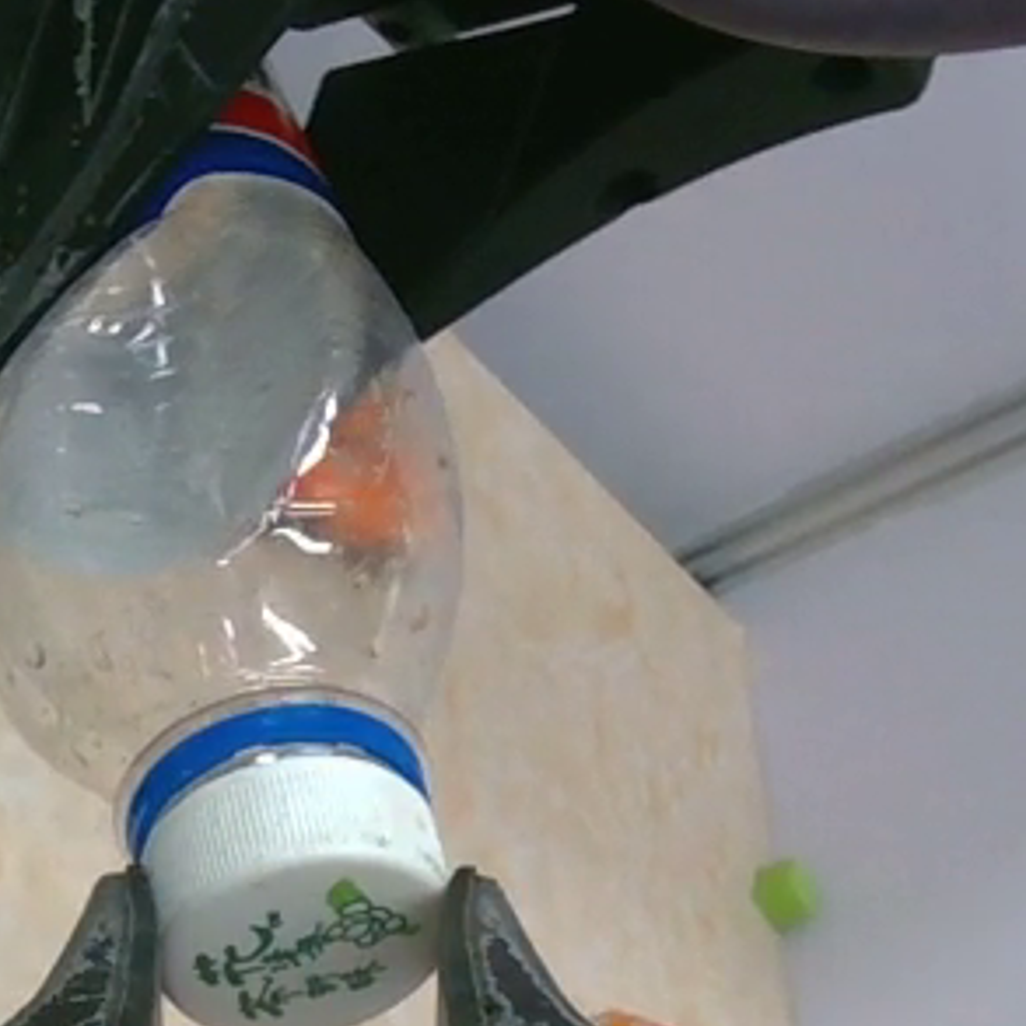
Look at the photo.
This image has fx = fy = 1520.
Question: Should the robot plan a narrower path for the white cap at (292, 852) than for the bottle at (211, 513)?
Answer: yes

Question: If both were equally far from the lens, would the bottle at (211, 513) block more of the view behind it than the white cap at (292, 852)?
Answer: yes

Question: Would turning the camera right swing it toward or away from the white cap at (292, 852)?
Answer: away from

